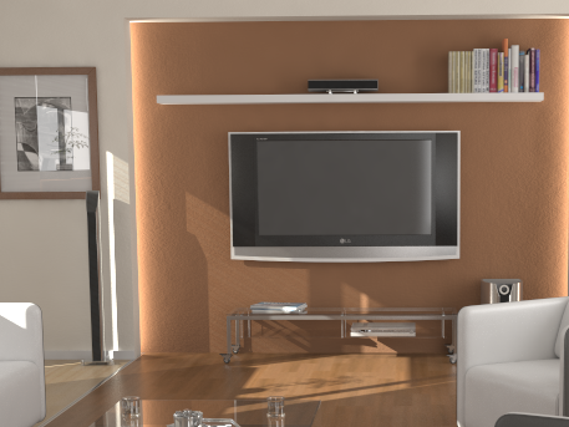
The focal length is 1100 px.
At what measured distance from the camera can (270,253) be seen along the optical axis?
7.74 metres

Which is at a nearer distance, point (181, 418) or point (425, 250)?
point (181, 418)

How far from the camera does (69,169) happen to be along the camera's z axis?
25.2 ft

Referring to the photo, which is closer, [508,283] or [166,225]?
[508,283]

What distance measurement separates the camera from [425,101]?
296 inches

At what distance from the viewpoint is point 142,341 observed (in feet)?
26.1

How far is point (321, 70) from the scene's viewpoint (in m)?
7.71

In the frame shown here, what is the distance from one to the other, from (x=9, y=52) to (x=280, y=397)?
404cm

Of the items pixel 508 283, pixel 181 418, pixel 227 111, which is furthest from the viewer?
pixel 227 111

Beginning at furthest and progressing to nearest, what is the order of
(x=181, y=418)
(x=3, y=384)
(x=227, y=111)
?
(x=227, y=111) → (x=3, y=384) → (x=181, y=418)

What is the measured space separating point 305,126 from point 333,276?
3.50 feet

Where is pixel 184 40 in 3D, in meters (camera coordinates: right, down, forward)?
(-0.68, -1.19, 7.82)

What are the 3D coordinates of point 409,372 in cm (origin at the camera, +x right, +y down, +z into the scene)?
(80, 102, 699)

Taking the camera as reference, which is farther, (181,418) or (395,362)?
(395,362)

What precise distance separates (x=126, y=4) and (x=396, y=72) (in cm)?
187

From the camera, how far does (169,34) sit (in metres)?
7.82

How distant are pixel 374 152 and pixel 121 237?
1824 millimetres

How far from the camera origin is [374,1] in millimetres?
7405

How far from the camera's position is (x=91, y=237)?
24.5ft

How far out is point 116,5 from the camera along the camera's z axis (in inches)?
299

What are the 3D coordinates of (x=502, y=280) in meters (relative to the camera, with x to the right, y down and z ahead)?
(1.50, 0.46, 7.49)

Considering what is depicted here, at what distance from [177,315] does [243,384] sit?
4.29 ft

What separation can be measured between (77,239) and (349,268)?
6.16 feet
